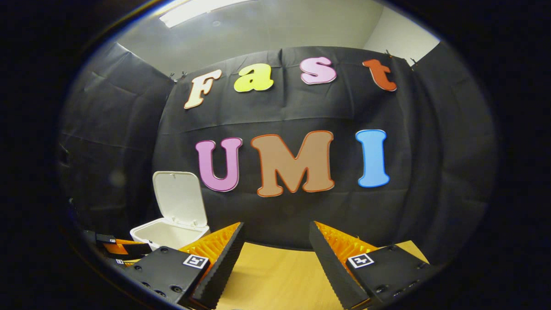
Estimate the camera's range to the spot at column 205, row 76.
879mm
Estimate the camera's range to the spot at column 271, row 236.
638mm
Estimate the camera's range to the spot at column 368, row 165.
560mm
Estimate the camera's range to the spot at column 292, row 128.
676mm
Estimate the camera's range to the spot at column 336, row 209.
572mm
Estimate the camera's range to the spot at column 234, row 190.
717mm
